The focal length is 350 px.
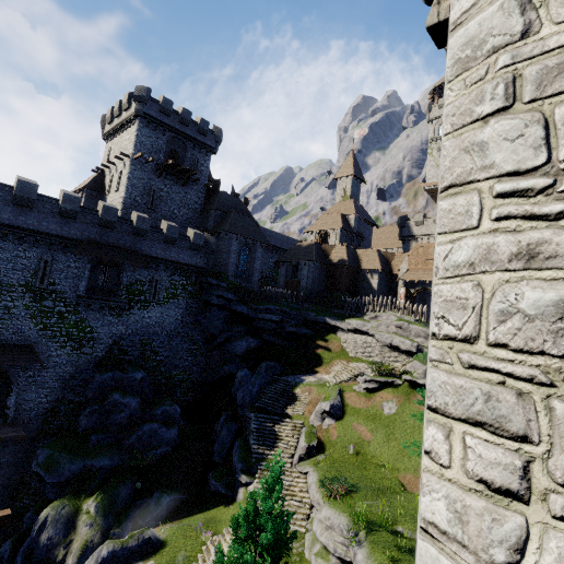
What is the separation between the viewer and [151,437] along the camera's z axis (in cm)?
2773

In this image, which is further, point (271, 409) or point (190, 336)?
point (190, 336)

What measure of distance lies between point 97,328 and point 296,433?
60.7 ft

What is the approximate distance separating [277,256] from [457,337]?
60.7 meters

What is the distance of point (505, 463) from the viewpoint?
78.9 inches

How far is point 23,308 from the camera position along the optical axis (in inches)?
1005

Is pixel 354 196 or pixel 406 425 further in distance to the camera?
pixel 354 196

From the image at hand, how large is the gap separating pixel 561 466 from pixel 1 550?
1179 inches

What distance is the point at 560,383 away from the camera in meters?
1.89

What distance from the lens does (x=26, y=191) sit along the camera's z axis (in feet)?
80.5

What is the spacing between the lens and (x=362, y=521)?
15.9 meters

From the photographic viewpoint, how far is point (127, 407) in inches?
1088

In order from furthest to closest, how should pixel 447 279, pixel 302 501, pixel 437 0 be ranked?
1. pixel 302 501
2. pixel 437 0
3. pixel 447 279

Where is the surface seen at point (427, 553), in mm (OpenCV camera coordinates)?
(907, 1692, 2333)

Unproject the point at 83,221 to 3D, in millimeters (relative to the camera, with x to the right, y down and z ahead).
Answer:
(-16373, -5057, 27863)

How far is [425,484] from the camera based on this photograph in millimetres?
2411

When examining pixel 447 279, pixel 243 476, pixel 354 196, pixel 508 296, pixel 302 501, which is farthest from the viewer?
pixel 354 196

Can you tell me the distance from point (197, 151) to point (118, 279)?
65.9 feet

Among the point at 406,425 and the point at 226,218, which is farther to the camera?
the point at 226,218

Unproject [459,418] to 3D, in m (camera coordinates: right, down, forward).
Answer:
(1.09, 0.83, 2.25)

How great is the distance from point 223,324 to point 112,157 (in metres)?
24.3

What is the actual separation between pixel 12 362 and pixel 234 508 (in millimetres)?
18480

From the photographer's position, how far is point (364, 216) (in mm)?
55011
